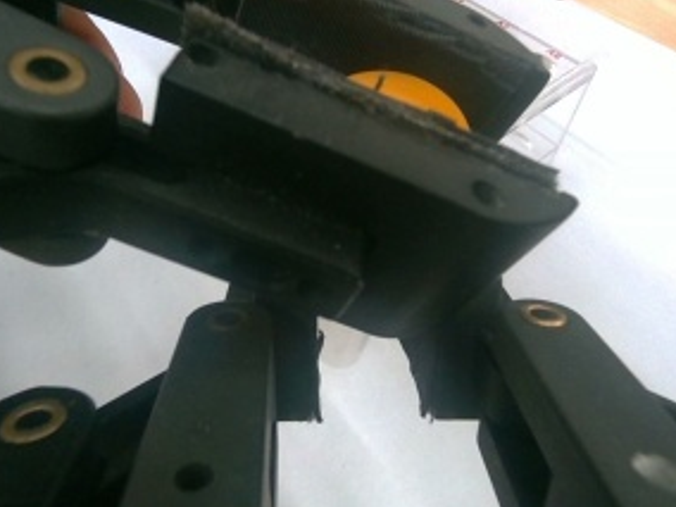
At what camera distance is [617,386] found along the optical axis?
7.3 centimetres

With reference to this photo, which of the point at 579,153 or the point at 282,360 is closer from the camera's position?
the point at 282,360

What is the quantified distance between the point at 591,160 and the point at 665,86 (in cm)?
8.0

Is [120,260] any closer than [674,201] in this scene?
Yes

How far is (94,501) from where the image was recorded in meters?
0.07

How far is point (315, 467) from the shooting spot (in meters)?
0.18

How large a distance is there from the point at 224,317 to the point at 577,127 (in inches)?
9.79

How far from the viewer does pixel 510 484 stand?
0.278ft

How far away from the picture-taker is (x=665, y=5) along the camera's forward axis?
1.225 feet

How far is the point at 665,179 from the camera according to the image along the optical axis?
0.838ft

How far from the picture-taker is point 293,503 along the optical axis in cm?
17.4

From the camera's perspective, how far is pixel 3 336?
206 millimetres

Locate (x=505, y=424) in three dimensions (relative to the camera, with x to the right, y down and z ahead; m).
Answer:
(0.029, 0.029, 0.090)

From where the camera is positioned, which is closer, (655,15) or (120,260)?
(120,260)

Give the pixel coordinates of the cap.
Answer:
[410, 89]

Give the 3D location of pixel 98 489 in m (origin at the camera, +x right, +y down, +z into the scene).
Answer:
(-0.033, 0.033, 0.070)

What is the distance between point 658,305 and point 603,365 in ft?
0.55

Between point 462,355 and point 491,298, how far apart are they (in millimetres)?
12
